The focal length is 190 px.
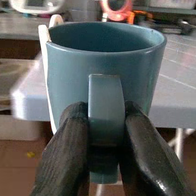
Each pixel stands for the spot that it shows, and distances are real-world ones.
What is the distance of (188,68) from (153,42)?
0.308 meters

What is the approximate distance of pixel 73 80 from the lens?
0.098 meters

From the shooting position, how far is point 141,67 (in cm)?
9.7

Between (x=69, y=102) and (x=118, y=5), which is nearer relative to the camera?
(x=69, y=102)

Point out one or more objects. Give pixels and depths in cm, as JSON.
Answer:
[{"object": "mug", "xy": [105, 67], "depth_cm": 9.0}]

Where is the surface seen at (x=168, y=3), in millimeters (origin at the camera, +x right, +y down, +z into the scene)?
(322, -437, 885)

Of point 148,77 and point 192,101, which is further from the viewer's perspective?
point 192,101

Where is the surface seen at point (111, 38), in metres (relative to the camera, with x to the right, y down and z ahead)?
(0.011, -0.051, 0.162)

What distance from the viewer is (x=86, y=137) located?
0.066 metres

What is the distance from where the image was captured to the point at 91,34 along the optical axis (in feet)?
0.518

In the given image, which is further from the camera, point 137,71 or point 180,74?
point 180,74

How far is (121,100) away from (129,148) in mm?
21

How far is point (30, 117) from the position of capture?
0.876ft

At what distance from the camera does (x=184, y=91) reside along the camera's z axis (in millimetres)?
309

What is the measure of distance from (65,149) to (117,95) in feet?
0.109

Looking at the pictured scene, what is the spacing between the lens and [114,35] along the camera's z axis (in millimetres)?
161

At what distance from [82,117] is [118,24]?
0.351 ft

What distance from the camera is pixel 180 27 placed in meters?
0.774
